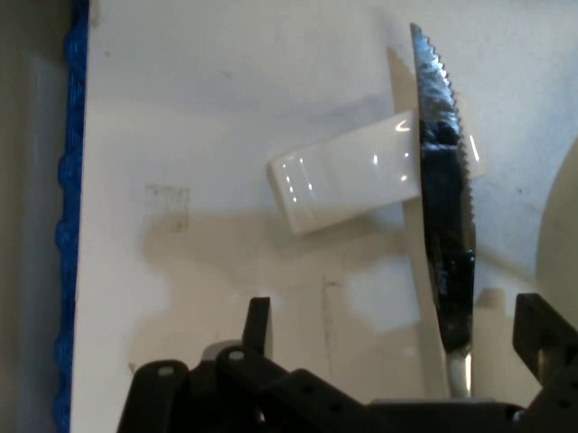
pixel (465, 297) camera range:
20.1 cm.
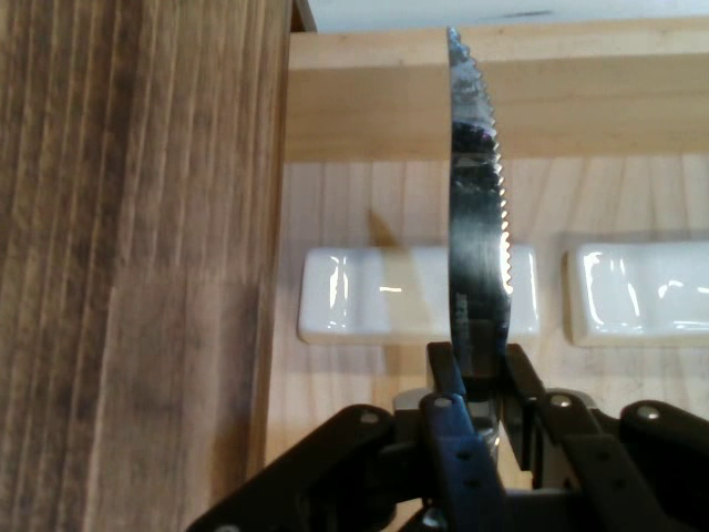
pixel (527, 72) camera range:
24.5 cm.
